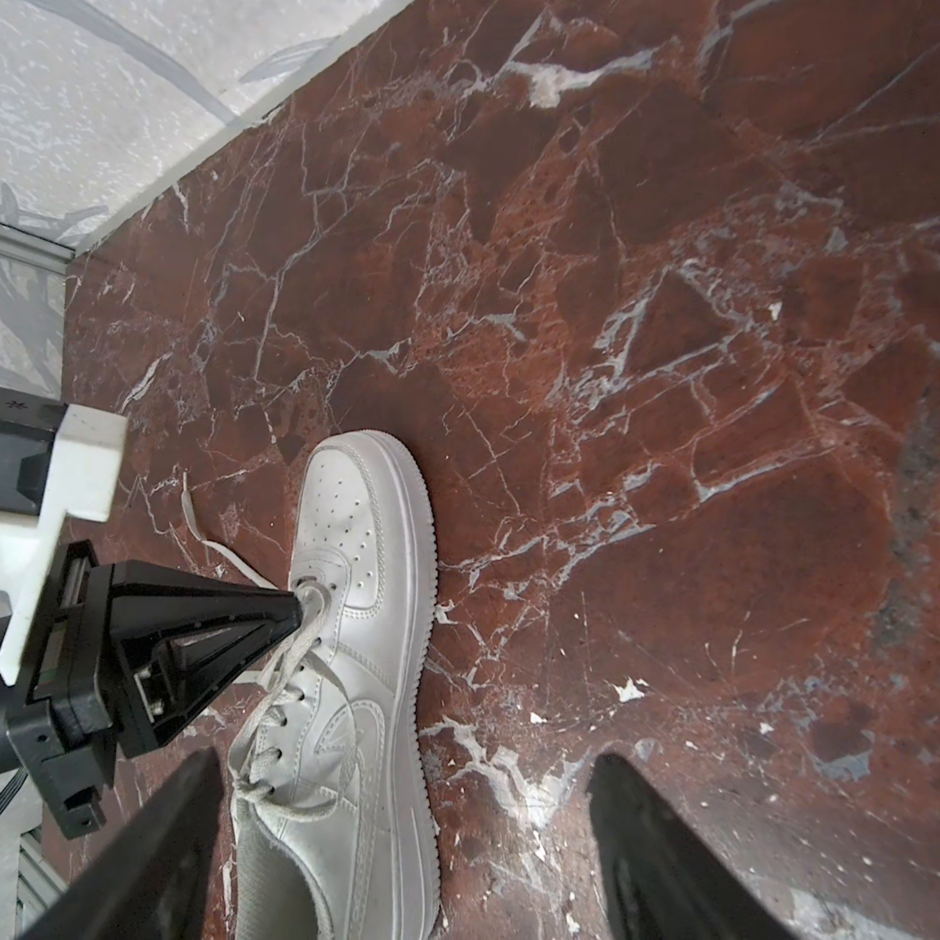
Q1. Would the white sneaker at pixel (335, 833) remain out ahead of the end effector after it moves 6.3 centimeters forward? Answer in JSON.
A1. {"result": true}

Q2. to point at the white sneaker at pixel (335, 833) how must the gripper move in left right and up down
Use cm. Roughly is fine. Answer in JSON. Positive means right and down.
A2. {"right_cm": -3, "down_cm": 16}

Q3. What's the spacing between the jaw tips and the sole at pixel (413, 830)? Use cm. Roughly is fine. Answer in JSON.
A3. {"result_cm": 24}

